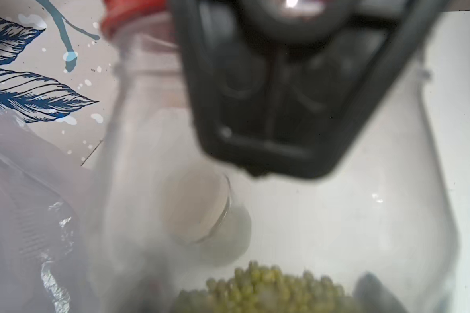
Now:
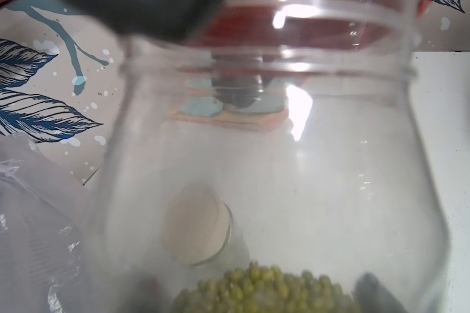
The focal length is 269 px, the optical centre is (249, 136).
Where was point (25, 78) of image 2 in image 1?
[13, 55]
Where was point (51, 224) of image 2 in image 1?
[39, 201]
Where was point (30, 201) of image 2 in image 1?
[13, 176]
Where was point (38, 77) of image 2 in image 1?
[26, 53]
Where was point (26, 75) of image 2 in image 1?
[13, 52]
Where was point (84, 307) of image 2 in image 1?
[80, 282]
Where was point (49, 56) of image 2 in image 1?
[37, 31]
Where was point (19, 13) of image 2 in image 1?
out of view
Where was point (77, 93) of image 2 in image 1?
[69, 69]
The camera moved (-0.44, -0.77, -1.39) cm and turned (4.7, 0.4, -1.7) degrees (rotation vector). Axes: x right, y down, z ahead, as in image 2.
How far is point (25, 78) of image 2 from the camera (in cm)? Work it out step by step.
In image 1: (13, 55)
Lens distortion: small
Without the rotation = (13, 55) rotated by (-4.7, -0.4, 1.7) degrees = (17, 71)
Disparity in x = 17 − 25 = -8 px, too small to triangulate
Depth by eye ≈ 50.9 cm
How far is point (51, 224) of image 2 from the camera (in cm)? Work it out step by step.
In image 1: (39, 201)
Lens distortion: small, but non-square pixels can throw off triangulation
Depth by eye ≈ 19.3 cm
